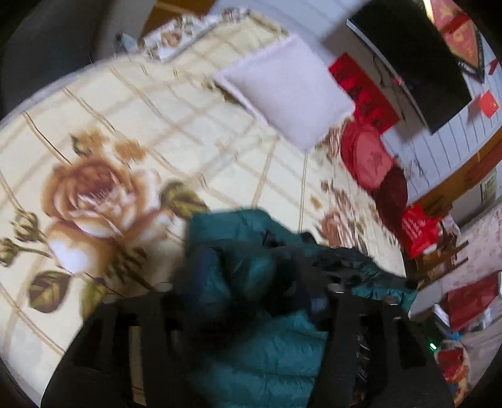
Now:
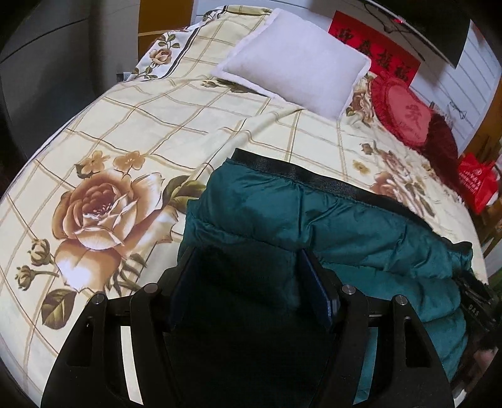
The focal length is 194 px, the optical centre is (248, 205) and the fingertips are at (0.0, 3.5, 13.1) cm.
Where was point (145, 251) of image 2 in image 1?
[146, 246]
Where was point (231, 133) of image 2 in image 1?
[221, 149]
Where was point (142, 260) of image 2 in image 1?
[144, 253]
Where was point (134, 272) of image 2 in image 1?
[137, 264]
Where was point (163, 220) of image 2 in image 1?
[163, 221]
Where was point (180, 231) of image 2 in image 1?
[177, 233]
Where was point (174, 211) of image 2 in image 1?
[172, 213]
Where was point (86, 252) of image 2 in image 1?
[83, 236]
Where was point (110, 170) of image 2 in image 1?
[109, 155]
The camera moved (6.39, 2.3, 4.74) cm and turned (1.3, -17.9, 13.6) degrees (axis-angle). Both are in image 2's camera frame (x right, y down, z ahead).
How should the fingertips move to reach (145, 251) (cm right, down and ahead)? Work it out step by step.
Same point in image 1: (146, 246)
Lens distortion: noticeable, but triangulation still works here
With the camera's turn undone = (146, 246) rotated by (-1.3, 17.9, -13.6) degrees = (225, 261)
Parallax in x = 225 - 145 = 80 px
Pixels from centre = 225 - 248 = -23 px
Depth = (focal length * move right - pixels from centre * move ahead) / parallax = (194 * 6.39 - (-23) * 4.74) / 80 = (1239.66 - (-109.02)) / 80 = 1348.68 / 80 = 16.9 cm
Right of the camera: about -10.2 cm
Down from the camera: about 4.6 cm
Offset = (right, down, depth) - fingertips = (-10.2, 4.6, 16.9) - (0.0, 3.5, 13.1) = (-10.2, 1.1, 3.8) cm
Would closing now pinch that exact spot? no
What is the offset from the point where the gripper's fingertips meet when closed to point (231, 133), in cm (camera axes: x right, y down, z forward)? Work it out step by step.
Same point in image 1: (221, 149)
Lens distortion: small
With the camera's turn undone = (221, 149) rotated by (-1.3, 17.9, -13.6) degrees = (270, 155)
Parallax in x = 270 - 231 = 39 px
Pixels from centre = 270 - 248 = 22 px
Depth = (focal length * move right - pixels from centre * move ahead) / parallax = (194 * 6.39 - 22 * 4.74) / 39 = (1239.66 - 104.28) / 39 = 1135.38 / 39 = 29.1 cm
Right of the camera: about -2.8 cm
Down from the camera: about -11.4 cm
Offset = (right, down, depth) - fingertips = (-2.8, -11.4, 29.1) - (0.0, 3.5, 13.1) = (-2.8, -14.9, 16.0) cm
Would closing now pinch that exact spot? no
